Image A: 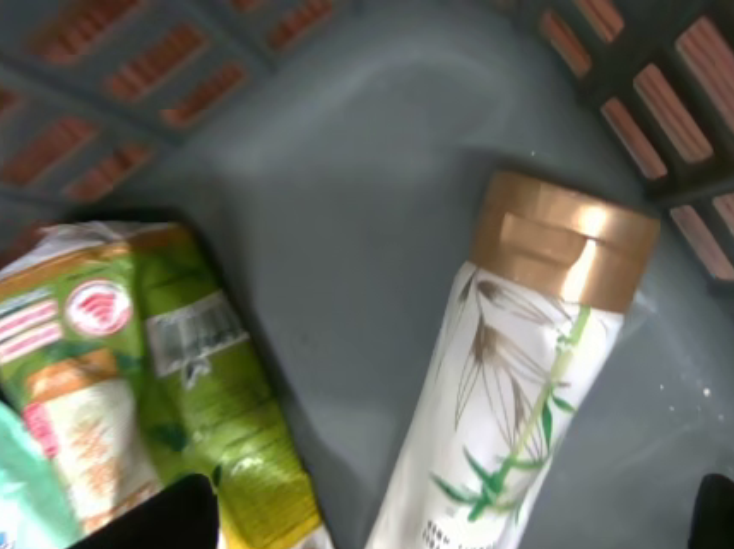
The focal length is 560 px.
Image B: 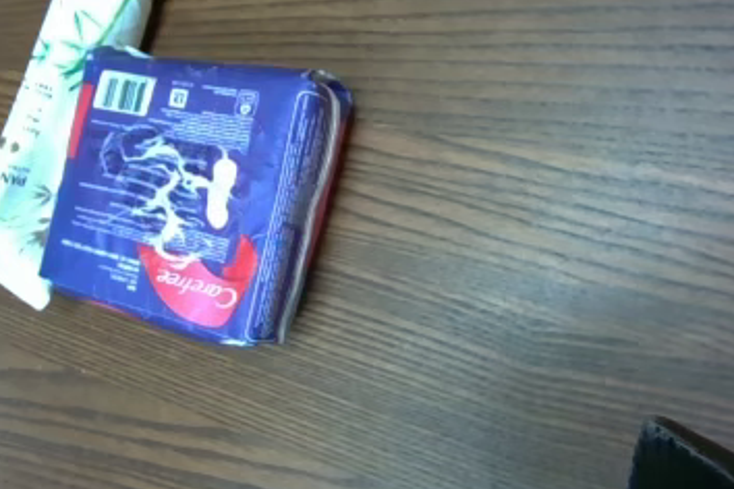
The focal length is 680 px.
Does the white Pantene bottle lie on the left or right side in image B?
left

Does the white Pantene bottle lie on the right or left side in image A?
right

